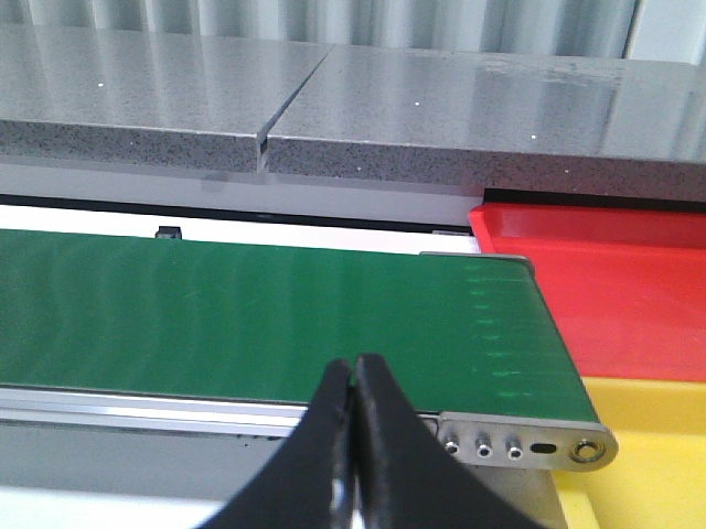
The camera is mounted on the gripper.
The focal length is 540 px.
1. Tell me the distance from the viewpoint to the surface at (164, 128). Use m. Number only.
0.521
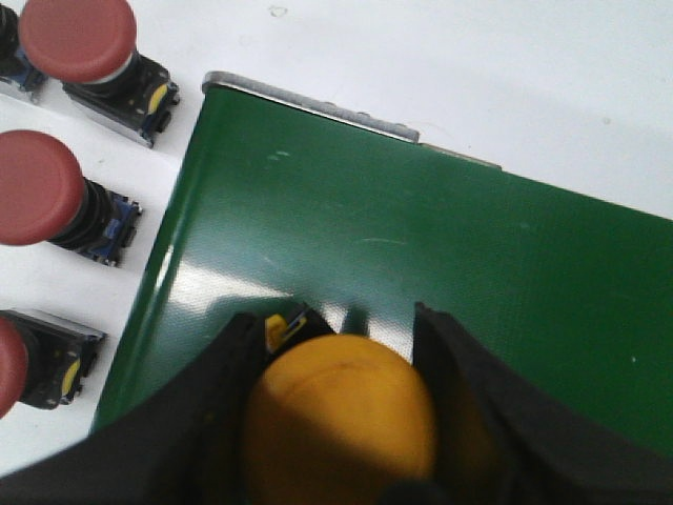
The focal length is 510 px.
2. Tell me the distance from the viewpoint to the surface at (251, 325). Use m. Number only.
0.116
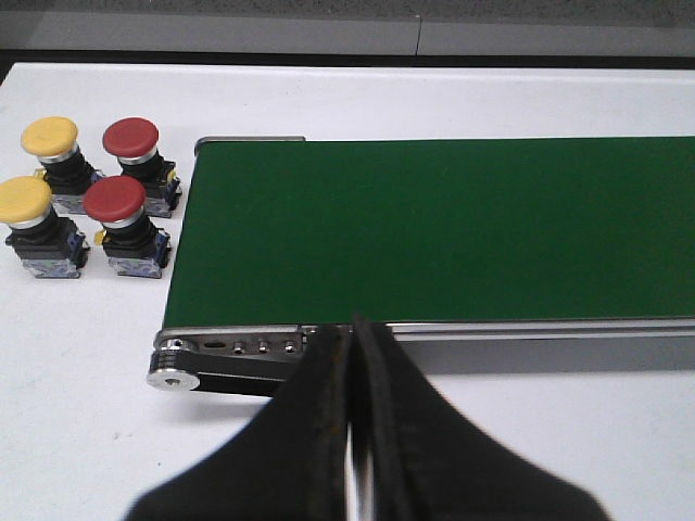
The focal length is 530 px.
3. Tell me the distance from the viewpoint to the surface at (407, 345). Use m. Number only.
0.363
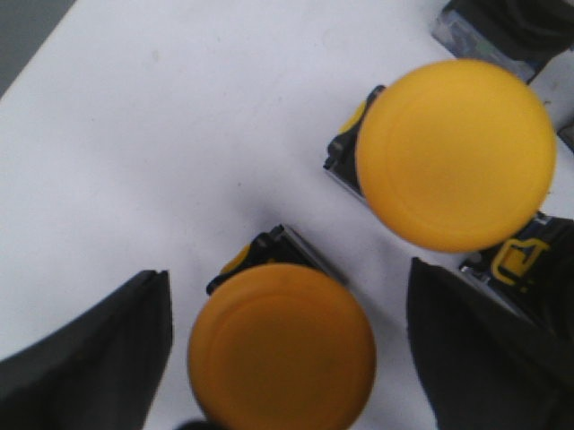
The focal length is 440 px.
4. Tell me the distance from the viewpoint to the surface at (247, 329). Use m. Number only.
0.088
